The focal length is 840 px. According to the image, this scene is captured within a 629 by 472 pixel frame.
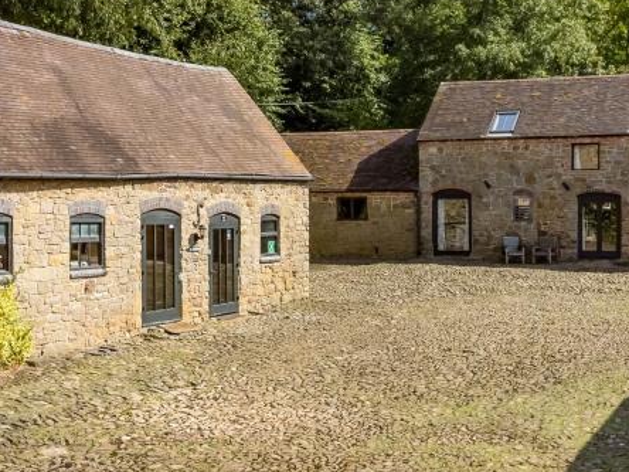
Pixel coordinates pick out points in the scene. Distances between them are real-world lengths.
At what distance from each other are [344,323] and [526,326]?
373 centimetres

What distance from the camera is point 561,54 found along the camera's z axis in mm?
36094

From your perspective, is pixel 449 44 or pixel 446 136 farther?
pixel 449 44

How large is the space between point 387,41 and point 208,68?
80.0ft

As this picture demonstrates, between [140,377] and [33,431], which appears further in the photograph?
[140,377]

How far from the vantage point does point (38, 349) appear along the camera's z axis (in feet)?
48.3

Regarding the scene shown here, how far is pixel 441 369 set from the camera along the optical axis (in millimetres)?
13198

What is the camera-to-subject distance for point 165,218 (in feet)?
57.2

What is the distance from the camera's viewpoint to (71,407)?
11294 millimetres

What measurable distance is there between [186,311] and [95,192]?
3.52m

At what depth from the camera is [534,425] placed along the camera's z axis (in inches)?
389

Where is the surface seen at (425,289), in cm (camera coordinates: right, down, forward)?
(300, 145, 2259)

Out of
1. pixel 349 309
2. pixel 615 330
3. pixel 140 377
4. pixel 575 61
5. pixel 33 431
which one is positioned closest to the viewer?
pixel 33 431

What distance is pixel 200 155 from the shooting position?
736 inches

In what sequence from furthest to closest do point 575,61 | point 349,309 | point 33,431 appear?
point 575,61 > point 349,309 > point 33,431

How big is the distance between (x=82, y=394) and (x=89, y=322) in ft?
12.6

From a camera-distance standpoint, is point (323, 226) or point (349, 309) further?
point (323, 226)

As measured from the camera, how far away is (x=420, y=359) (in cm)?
1393

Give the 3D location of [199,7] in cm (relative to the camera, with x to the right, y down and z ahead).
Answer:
(-419, -831, 3100)

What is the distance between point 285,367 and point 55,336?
4345mm

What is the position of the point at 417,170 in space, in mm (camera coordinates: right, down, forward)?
(3927, -2489, 32070)

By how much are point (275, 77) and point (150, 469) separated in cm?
2930

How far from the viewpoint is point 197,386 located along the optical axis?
12541 mm
